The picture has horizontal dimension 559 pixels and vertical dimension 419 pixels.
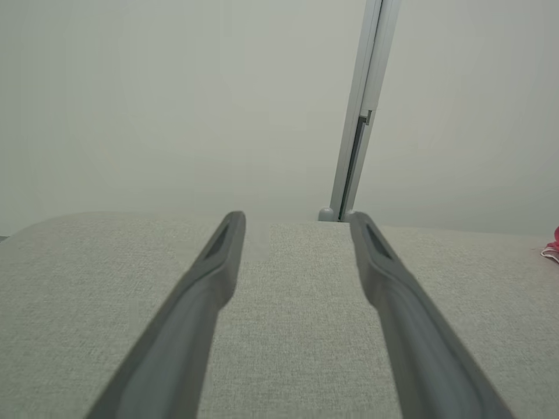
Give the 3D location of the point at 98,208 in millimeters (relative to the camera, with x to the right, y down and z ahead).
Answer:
(-491, -5, 813)

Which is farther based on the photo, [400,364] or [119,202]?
[119,202]

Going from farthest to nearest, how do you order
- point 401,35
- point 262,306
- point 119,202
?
point 119,202
point 401,35
point 262,306

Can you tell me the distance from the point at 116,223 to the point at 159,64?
1.306 ft

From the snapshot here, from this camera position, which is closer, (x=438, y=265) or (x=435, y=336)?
(x=435, y=336)

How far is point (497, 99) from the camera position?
2.018 feet

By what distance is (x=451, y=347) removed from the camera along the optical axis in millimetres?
58

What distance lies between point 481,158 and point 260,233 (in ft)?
2.070

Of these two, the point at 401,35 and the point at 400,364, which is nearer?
the point at 400,364

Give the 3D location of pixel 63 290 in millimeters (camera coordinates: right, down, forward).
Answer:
(-209, 79, 293)

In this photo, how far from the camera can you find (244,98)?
65.5cm

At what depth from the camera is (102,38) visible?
61.5 centimetres

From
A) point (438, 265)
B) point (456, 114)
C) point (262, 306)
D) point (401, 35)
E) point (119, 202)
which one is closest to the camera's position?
point (262, 306)

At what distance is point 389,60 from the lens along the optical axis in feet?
1.966

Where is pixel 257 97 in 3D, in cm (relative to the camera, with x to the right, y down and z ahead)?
(-5.1, -25.7, 65.2)

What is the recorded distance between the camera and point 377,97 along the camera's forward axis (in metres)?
0.637

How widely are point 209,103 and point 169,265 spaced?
45.6cm

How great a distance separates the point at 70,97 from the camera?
2.231ft

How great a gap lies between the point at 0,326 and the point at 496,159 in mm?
934

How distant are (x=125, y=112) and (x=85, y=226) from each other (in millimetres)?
379

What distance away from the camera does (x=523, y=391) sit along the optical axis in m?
0.206

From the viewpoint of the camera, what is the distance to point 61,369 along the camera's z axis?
0.219 metres

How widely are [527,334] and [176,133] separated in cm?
73.3
